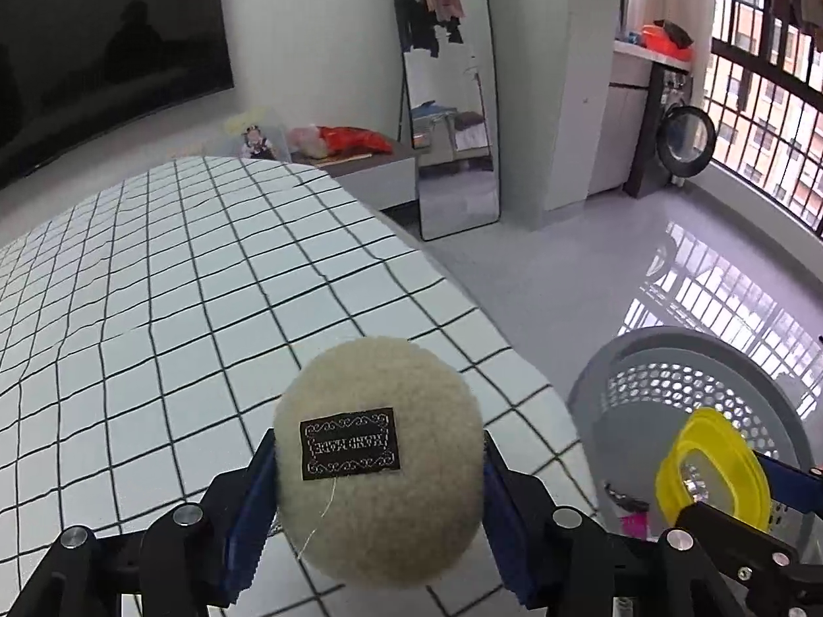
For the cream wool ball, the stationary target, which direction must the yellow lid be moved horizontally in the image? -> left
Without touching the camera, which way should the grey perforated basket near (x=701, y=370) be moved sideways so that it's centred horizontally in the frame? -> left
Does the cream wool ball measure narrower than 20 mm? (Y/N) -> N.
